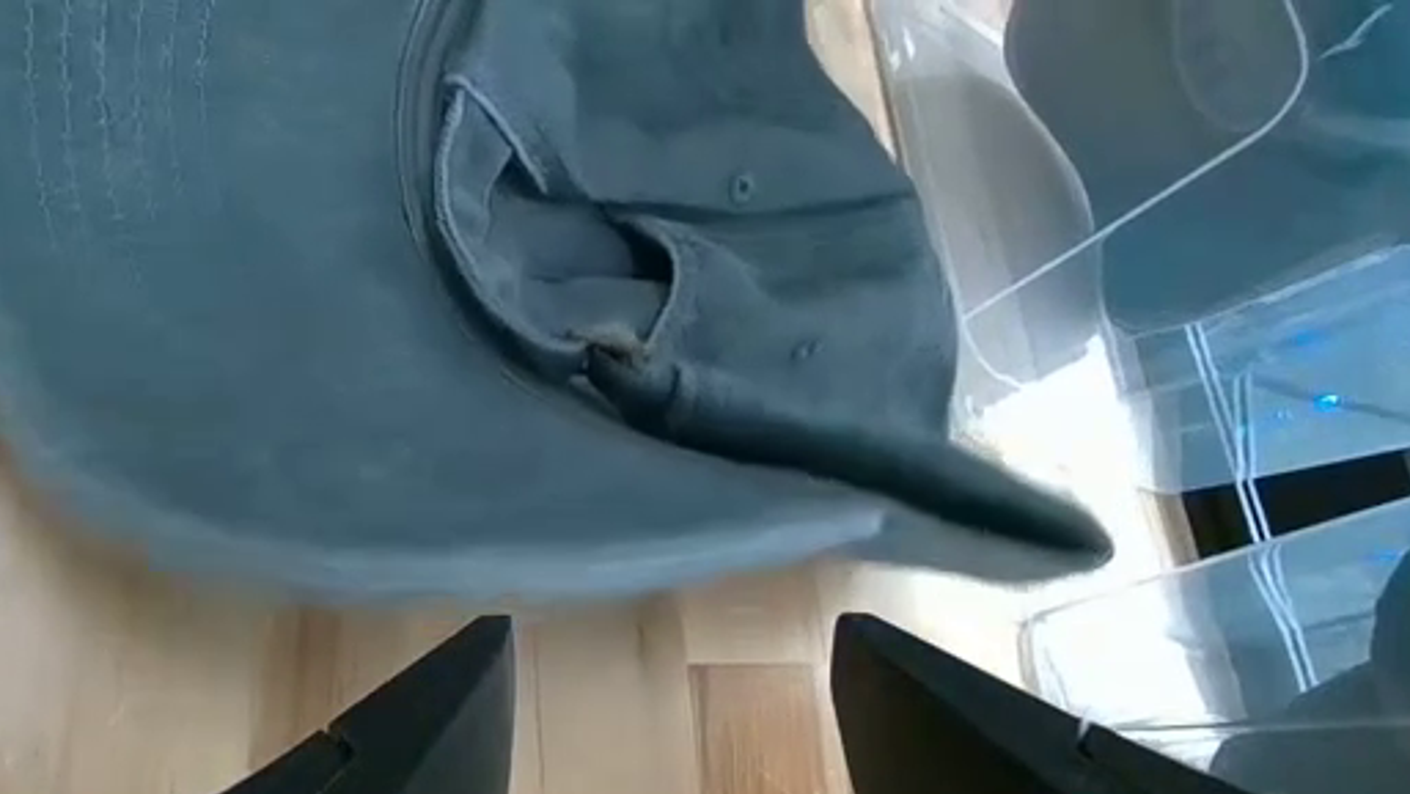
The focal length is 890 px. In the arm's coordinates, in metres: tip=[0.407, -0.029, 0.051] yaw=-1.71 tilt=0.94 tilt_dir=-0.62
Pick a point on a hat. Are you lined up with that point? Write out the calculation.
Hat: pixel (443, 289)
Going straight down, the gripper lands at: (482, 724)
Offset right in the picture ≈ -0.022 m
Offset up in the picture ≈ 0.073 m
Picture right, in the arm's axes = (cos(yaw), sin(yaw)) = (cos(-1.71), sin(-1.71)) = (-0.139, -0.990)
Picture up, in the arm's axes = (-sin(yaw), cos(yaw)) = (0.990, -0.139)
Move = offset right × picture right + offset up × picture up = -0.022 × (-0.139, -0.990) + 0.073 × (0.990, -0.139) = (0.075, 0.012) m
Goal = tip + move = (0.407, -0.029) + (0.075, 0.012) = (0.482, -0.017) m
Length of the move = √(0.075² + 0.012²) = 0.076 m
Lined up (within 0.02 m)? 0.076 ≥ 0.02, so no
